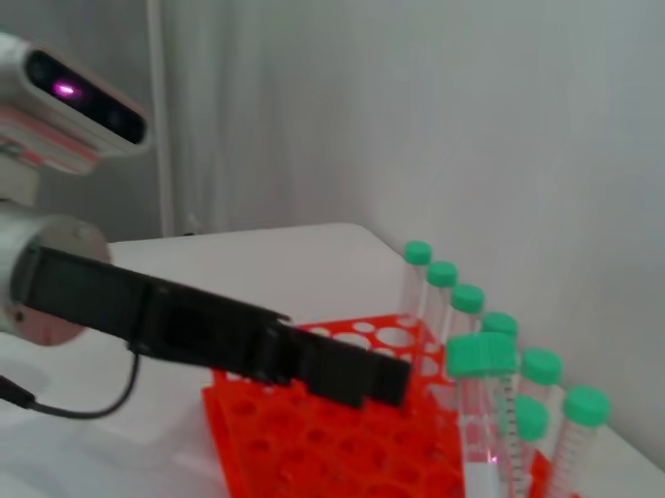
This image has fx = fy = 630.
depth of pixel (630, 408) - 0.49 m
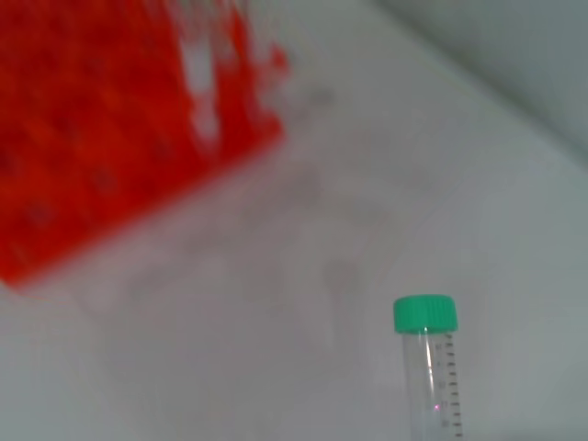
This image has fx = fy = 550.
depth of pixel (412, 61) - 0.45 m
